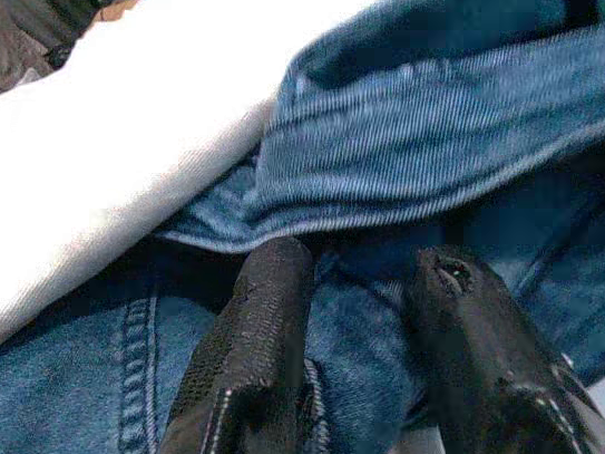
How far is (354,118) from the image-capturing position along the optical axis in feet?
0.304

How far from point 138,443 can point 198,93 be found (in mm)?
90

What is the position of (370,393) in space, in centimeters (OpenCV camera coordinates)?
(1.4, 3.4, 9.1)

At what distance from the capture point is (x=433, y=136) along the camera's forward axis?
89 millimetres

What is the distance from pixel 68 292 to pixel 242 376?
9.6cm

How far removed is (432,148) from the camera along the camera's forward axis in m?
0.089

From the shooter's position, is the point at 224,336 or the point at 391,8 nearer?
the point at 224,336

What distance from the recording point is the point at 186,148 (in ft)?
0.375

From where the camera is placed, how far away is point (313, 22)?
12.0 cm

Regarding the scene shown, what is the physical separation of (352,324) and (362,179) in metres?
0.032

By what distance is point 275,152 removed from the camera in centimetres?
10.1

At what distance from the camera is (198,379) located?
0.061 meters

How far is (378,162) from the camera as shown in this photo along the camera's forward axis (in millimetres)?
92

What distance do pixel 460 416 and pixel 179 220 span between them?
0.271 ft

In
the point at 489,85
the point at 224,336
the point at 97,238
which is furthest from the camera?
the point at 97,238

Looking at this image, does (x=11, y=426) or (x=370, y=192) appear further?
(x=11, y=426)

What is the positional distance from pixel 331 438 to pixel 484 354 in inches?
1.57

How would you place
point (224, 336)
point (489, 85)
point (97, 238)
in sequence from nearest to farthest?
point (224, 336), point (489, 85), point (97, 238)

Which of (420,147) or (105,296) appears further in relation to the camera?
(105,296)

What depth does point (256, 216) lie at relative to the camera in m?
0.106

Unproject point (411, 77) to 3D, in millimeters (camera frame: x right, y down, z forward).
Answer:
(23, -31, 93)

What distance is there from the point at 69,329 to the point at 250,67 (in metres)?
0.088

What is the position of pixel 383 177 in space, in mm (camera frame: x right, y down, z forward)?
(17, -10, 91)
